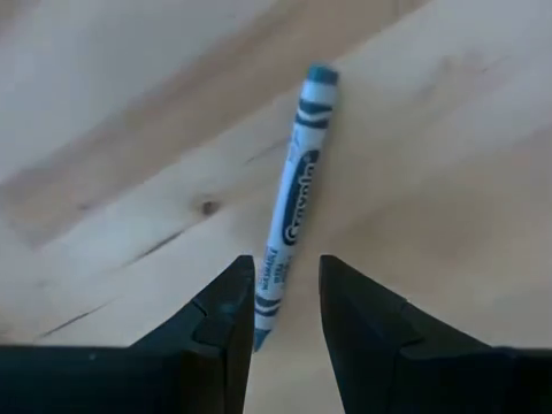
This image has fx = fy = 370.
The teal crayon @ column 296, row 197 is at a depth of 105 mm.
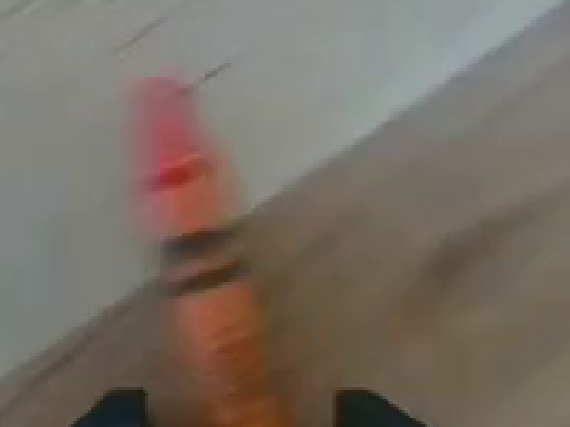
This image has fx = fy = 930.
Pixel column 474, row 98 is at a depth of 109 mm.
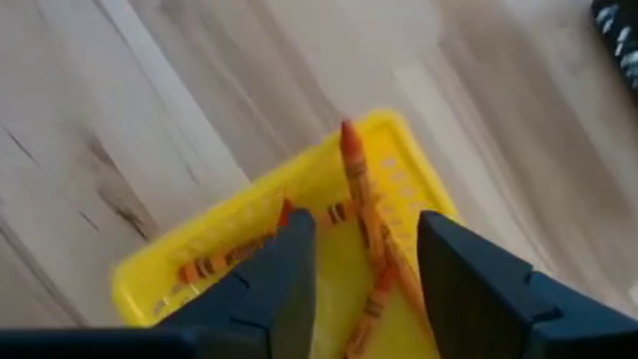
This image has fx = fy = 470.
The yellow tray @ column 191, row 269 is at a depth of 199 mm.
